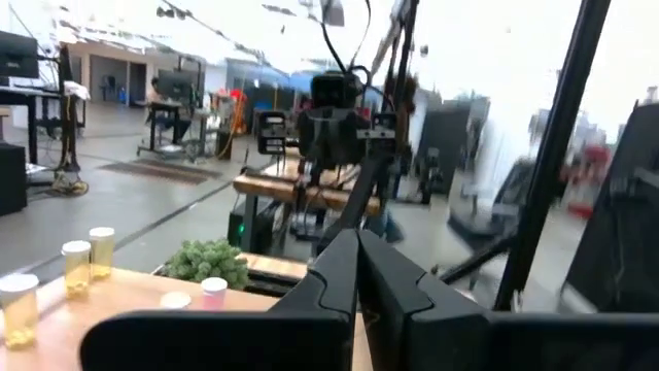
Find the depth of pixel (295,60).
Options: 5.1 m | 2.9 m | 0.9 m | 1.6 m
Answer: 5.1 m
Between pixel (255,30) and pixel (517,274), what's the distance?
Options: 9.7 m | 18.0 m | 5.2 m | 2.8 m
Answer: 5.2 m
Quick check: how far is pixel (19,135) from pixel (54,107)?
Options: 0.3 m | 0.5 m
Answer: 0.5 m
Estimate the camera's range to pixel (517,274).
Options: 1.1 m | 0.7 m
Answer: 0.7 m
